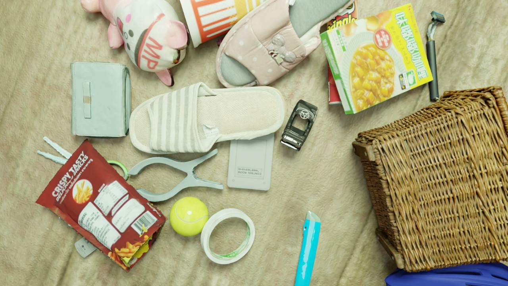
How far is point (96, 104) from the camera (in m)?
0.60
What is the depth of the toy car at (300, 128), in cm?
60.1
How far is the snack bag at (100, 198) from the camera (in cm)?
60.9
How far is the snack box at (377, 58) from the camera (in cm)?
57.6
